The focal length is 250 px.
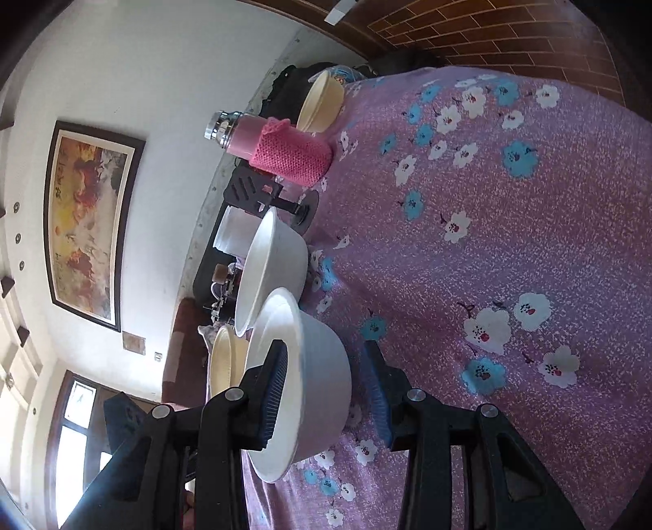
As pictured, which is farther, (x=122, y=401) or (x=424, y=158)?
(x=122, y=401)

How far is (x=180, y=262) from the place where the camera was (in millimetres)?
1808

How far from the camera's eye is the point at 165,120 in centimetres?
116.2

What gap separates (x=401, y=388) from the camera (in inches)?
3.23

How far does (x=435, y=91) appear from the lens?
0.15 m

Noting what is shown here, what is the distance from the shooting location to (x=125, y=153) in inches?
46.09

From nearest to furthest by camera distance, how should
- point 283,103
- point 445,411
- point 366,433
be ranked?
1. point 445,411
2. point 366,433
3. point 283,103

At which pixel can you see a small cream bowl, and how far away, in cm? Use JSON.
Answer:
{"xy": [321, 102], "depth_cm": 34.4}

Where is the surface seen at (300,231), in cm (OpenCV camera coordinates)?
(-3.0, -7.3, 36.3)

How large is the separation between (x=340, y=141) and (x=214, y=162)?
149.5 cm

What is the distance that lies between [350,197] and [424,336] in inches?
6.88

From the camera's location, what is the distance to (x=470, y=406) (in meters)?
0.10

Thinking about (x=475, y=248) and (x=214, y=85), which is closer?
(x=475, y=248)

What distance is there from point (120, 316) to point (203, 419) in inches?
107.16

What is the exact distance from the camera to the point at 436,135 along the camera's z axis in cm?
15.7

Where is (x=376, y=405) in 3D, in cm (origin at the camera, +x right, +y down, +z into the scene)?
(2.0, 4.5, 8.2)

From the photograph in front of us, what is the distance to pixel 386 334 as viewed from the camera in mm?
168

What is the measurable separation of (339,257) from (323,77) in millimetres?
409
